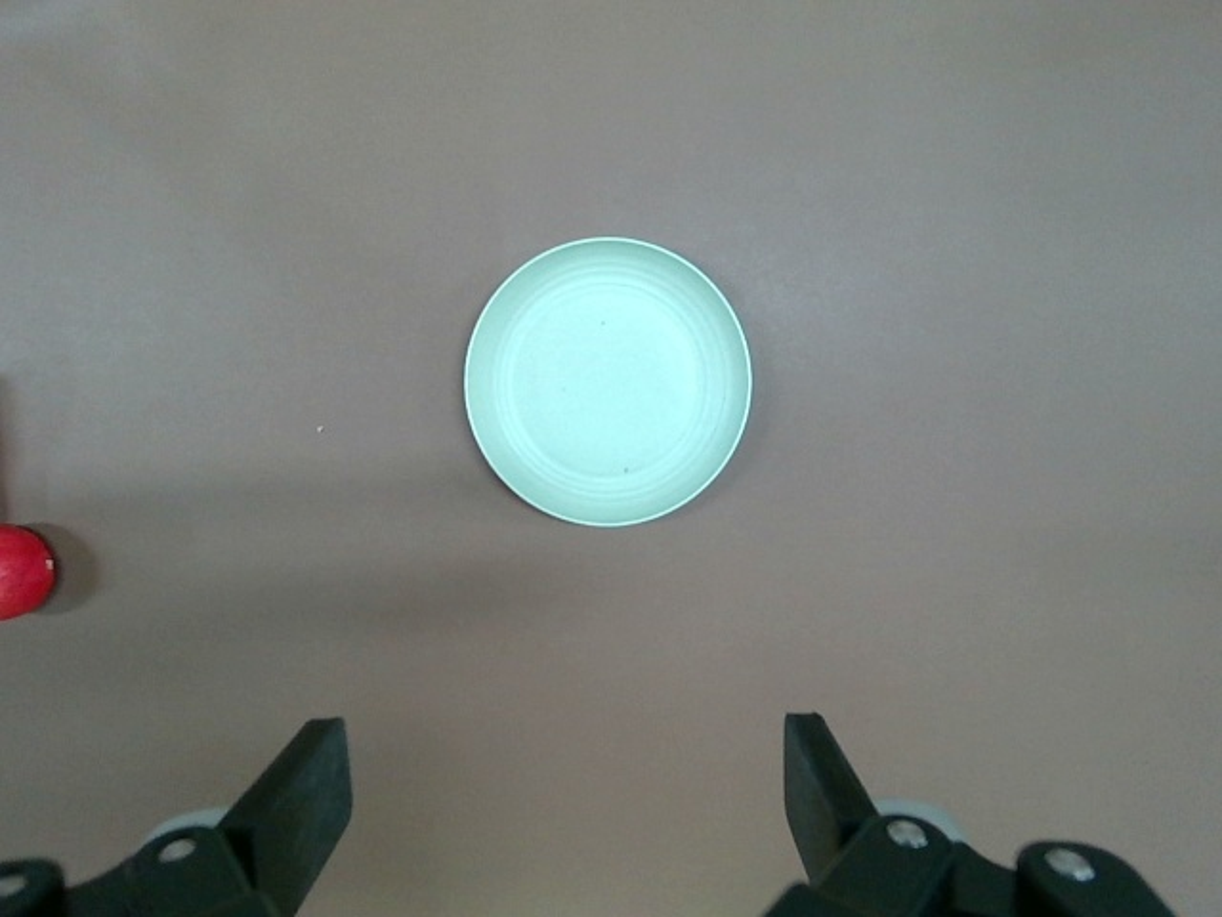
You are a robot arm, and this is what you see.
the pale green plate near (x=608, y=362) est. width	22.8 centimetres
